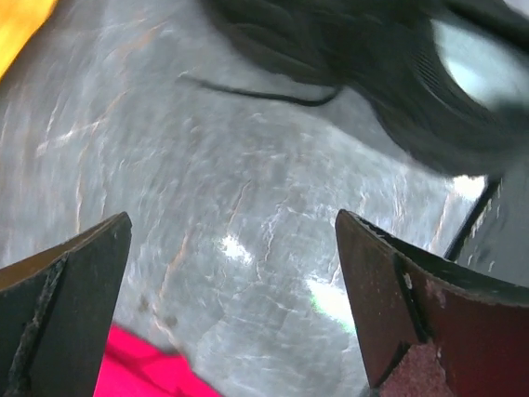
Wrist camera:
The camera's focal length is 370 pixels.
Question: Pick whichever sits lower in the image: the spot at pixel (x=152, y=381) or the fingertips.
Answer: The spot at pixel (x=152, y=381)

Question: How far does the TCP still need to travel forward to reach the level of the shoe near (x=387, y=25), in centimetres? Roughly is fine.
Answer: 10 cm

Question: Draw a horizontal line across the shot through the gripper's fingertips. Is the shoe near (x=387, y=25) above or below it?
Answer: Above

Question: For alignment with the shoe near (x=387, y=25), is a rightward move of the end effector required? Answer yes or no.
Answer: Yes

